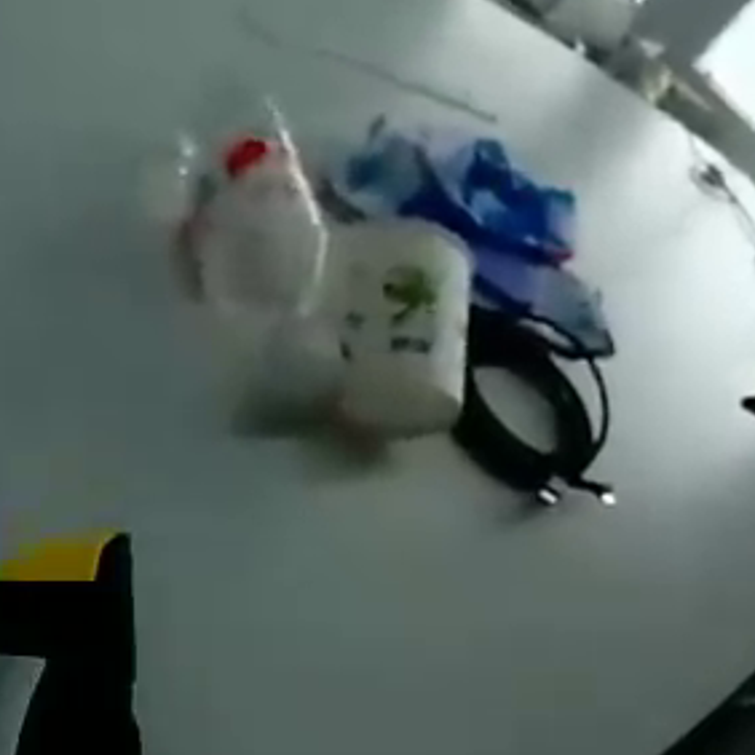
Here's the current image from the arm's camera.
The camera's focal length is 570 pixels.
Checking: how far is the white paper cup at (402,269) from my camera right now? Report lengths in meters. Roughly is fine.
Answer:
0.24 m.
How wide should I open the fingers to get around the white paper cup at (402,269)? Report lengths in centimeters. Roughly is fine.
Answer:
5 cm.
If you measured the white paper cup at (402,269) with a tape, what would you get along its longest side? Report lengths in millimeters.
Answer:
95 mm.
